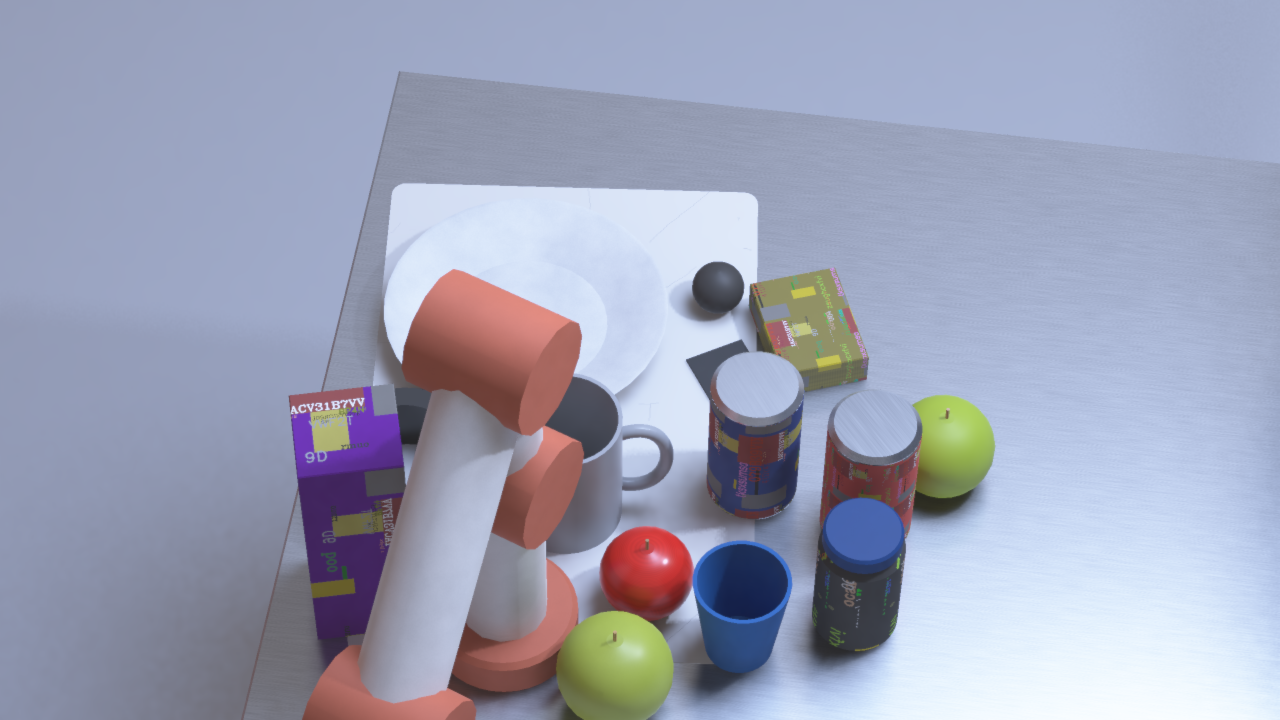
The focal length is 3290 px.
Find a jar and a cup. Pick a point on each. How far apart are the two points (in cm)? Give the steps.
Jar: at (859, 574), depth ~ 224.7 cm
Cup: at (741, 603), depth ~ 232.5 cm
Difference across the image ~ 8.2 cm
Depth difference = 232.5 - 224.7 = 7.8 cm
Straight-line distance = sqrt(difference across the image**2 + depth difference**2) = sqrt(8.2**2 + 7.8**2) = 11.3 cm
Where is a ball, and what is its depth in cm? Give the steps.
Pixel: (718, 287)
Opposite edges: (718, 261), (718, 313)
Size in the image = 313 - 261 = 52 px
True size ~ 3.9 cm
Distance from the camera = focal length * true size / size in the image = 3290 * 3.9 / 52 = 246.8 cm
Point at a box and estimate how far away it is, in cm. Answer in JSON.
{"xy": [347, 498], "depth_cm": 219.5}
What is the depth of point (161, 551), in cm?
315.5
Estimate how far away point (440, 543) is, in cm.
206.2
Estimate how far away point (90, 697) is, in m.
3.054
